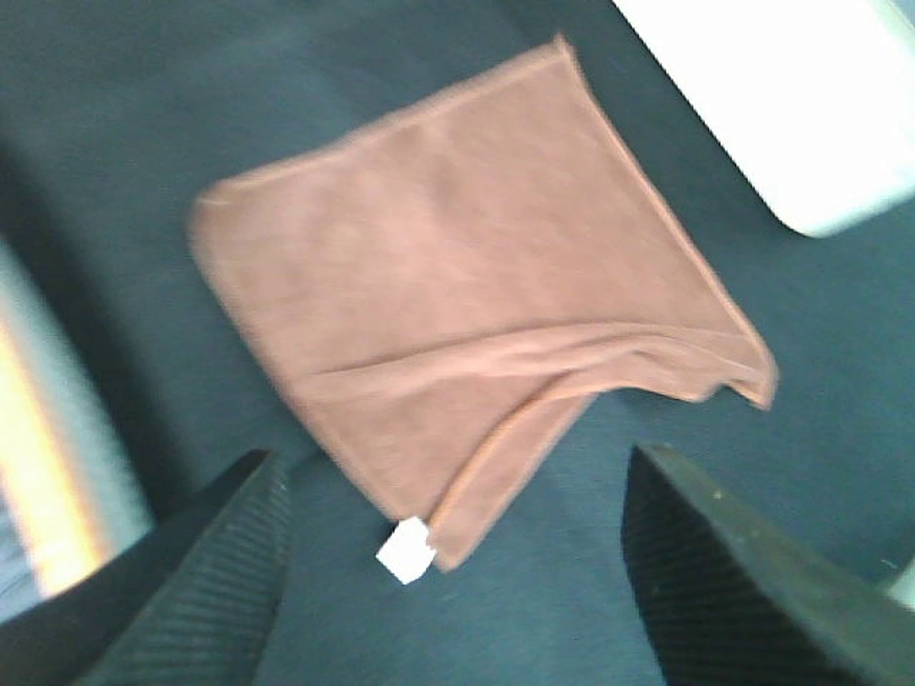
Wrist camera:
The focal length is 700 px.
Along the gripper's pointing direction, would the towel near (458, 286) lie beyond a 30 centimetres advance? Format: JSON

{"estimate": true}

